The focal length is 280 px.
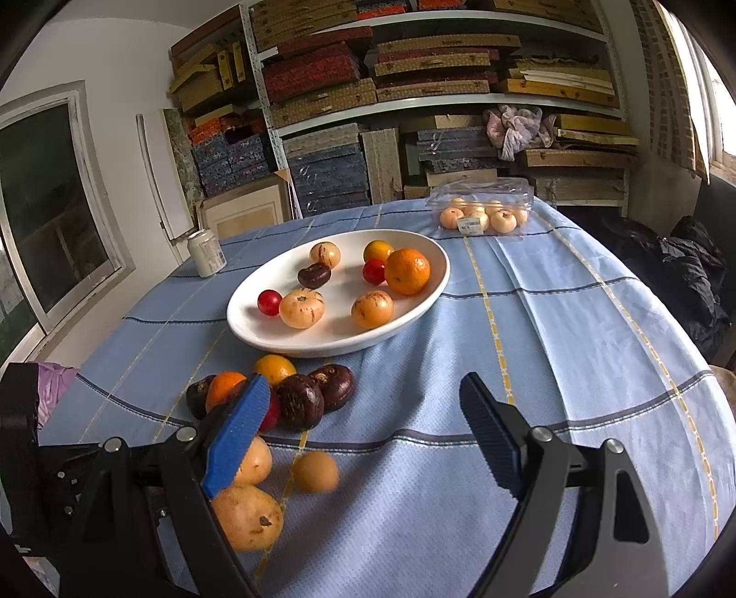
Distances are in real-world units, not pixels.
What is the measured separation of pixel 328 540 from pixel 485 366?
0.172 meters

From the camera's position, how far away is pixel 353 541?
0.385 ft

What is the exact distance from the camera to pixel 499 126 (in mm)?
1013

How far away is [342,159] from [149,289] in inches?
48.57

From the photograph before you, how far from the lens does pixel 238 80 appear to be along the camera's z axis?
109.7 cm

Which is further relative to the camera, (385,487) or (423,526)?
(385,487)

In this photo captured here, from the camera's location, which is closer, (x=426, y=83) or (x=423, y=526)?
(x=423, y=526)

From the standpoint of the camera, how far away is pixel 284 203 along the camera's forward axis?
4.399ft

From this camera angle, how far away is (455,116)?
1.108 metres

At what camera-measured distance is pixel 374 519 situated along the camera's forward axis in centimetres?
12.8

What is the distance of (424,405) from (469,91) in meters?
1.356

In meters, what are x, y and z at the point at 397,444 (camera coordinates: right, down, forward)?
(0.021, 0.089, 0.161)

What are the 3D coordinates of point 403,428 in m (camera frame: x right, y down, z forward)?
(0.026, 0.082, 0.171)

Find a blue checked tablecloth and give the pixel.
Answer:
(575, 331)

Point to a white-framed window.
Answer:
(51, 207)

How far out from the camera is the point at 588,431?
5.21 inches

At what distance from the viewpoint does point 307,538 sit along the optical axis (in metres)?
0.123

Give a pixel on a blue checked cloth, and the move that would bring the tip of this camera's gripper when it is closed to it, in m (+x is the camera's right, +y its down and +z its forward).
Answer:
[552,331], offset (0.173, -0.010, 0.089)

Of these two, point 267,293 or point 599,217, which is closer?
point 267,293

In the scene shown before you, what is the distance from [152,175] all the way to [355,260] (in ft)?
5.018
